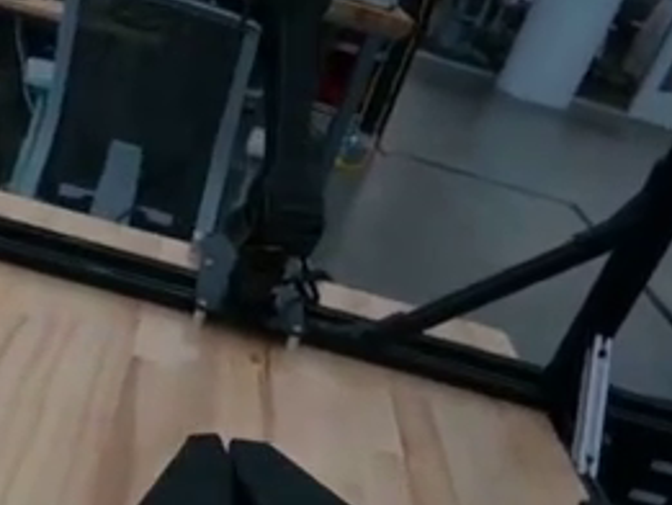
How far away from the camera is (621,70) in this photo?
639.7 cm

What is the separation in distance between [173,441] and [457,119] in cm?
532.9

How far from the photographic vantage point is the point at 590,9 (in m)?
5.985

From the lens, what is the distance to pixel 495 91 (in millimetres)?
6527

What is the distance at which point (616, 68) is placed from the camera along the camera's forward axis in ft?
20.985

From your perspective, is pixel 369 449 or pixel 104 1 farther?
pixel 104 1

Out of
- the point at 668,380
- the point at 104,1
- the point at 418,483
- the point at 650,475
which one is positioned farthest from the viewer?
the point at 668,380

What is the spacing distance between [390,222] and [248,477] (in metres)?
3.787

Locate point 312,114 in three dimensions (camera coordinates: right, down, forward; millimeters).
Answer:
(-29, -146, 927)

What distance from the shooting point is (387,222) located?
12.649 ft

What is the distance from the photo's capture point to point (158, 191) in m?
2.050

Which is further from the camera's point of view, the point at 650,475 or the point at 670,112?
the point at 670,112

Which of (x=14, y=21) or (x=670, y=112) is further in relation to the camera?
(x=670, y=112)

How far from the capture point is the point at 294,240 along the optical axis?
904 mm

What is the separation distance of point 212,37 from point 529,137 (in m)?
4.259

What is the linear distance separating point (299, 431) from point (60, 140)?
4.854ft

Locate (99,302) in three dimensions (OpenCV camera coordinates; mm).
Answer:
(-254, 53, 870)

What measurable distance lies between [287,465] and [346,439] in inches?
28.78

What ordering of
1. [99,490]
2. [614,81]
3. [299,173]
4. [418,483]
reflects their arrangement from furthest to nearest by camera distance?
[614,81] → [299,173] → [418,483] → [99,490]

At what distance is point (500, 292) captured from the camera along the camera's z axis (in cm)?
93.7

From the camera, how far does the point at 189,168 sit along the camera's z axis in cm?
203.3

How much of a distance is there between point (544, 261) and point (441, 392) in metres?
0.177

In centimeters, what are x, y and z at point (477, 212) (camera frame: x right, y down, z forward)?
(67.3, -18.6, 441.2)
